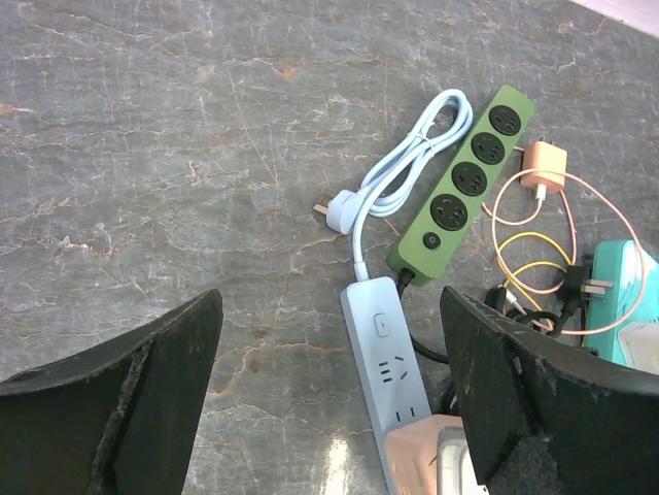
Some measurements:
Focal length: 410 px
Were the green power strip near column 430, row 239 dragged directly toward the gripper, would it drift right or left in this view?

left

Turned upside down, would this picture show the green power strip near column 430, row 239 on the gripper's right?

no

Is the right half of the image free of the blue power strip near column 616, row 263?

no

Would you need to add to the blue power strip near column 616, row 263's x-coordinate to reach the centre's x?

no

